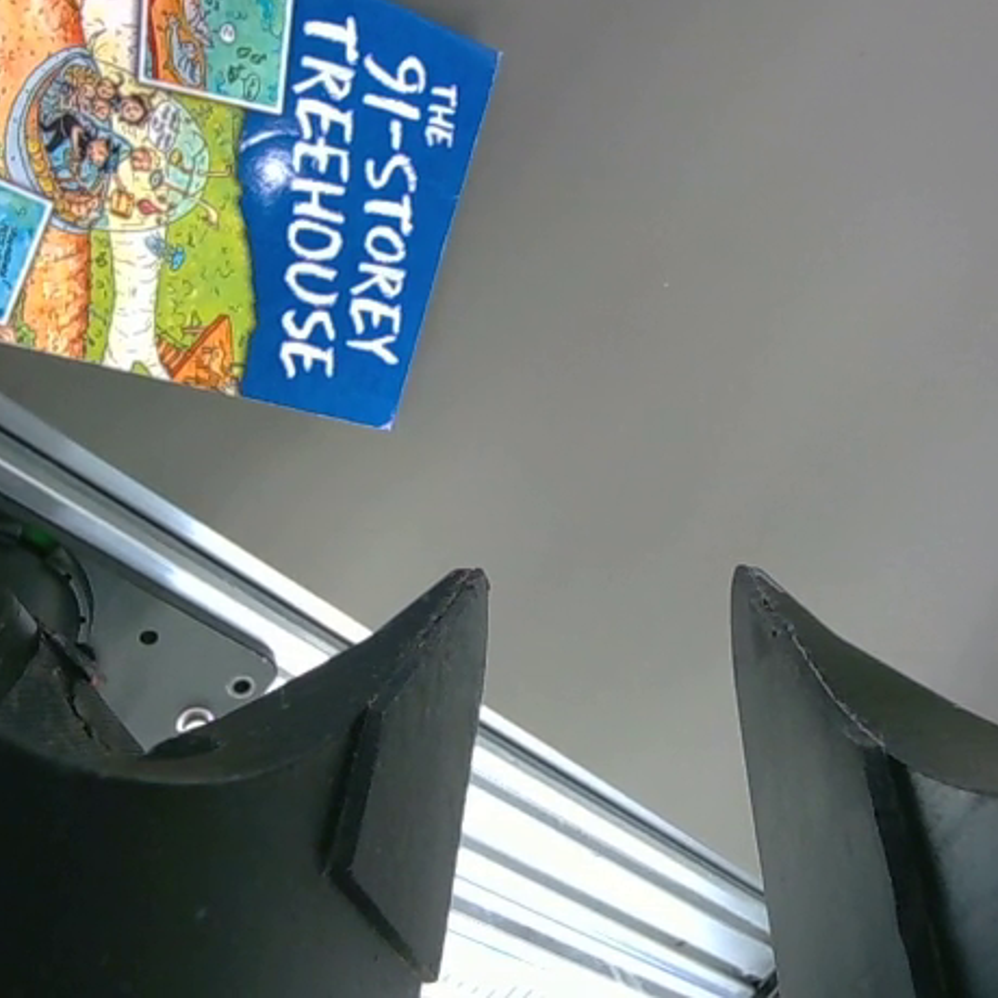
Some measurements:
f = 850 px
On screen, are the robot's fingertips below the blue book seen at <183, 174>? yes
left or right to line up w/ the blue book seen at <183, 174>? left
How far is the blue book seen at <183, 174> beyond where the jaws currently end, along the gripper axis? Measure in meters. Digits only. 0.146
